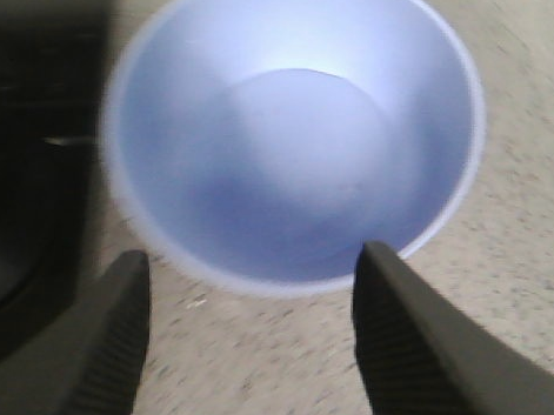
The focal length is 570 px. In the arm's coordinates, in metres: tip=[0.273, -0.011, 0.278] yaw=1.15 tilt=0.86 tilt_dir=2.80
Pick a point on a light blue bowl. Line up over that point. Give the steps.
Light blue bowl: pixel (294, 114)
Going straight down, the gripper lands at: (296, 372)
Offset right in the image ≈ 0.008 m
Offset up in the image ≈ 0.122 m
Image right, in the arm's axes = (cos(yaw), sin(yaw)) = (cos(1.15), sin(1.15)) = (0.408, 0.913)
Image up, in the arm's axes = (-sin(yaw), cos(yaw)) = (-0.913, 0.408)
Move = offset right × image right + offset up × image up = 0.008 × (0.408, 0.913) + 0.122 × (-0.913, 0.408) = (-0.108, 0.057) m
Target = tip + move = (0.273, -0.011) + (-0.108, 0.057) = (0.165, 0.046) m
Length of the move = √((-0.108)² + 0.057²) = 0.122 m
Lined up before moving (within 0.02 m)? 0.122 ≥ 0.02, so no
